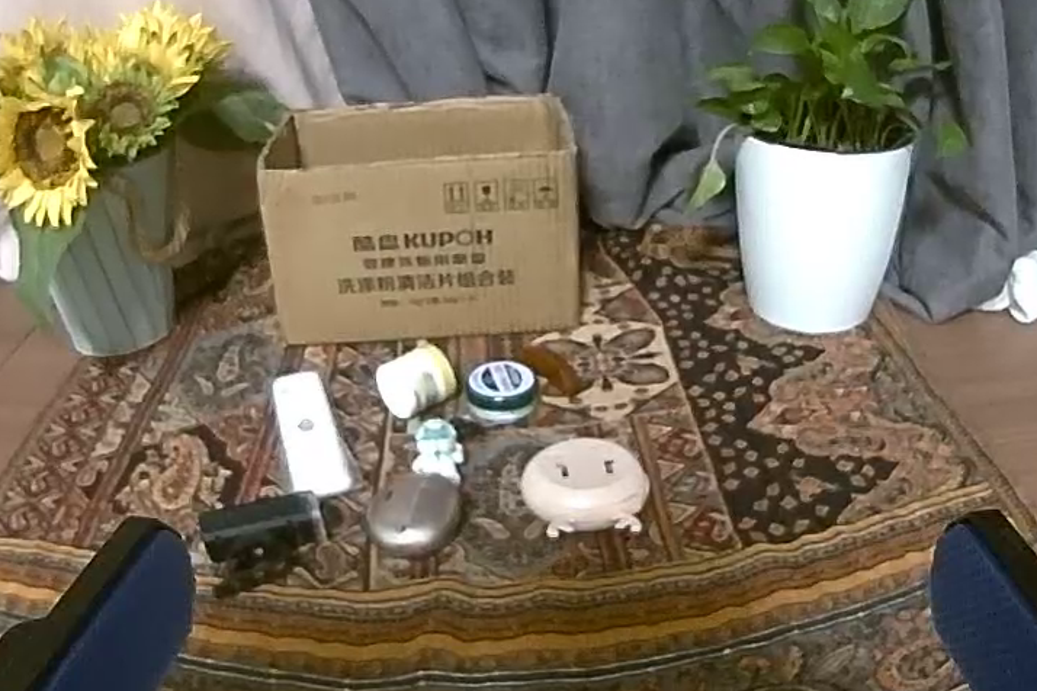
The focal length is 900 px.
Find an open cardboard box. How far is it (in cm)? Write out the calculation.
Location: (423, 231)
Edge pixels: (263, 233), (582, 210)
Apparent size = sqrt((582 - 263)**2 + (233 - 210)**2) = 320 px
Physical size ~ 23.0 cm
Distance from the camera = focal length * physical size / apparent size = 900 * 23.0 / 320 = 64.7 cm
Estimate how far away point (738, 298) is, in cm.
71.9
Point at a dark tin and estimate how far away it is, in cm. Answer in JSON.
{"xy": [498, 391], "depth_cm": 58.1}
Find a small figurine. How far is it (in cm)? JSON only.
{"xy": [437, 449], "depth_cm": 52.4}
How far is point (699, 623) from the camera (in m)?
0.412
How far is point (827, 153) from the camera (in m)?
0.589
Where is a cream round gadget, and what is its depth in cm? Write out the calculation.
Location: (586, 485)
Edge pixels: (520, 490), (648, 481)
Apparent size = sqrt((648 - 520)**2 + (490 - 481)**2) = 128 px
Physical size ~ 6.9 cm
Distance from the camera = focal length * physical size / apparent size = 900 * 6.9 / 128 = 48.5 cm
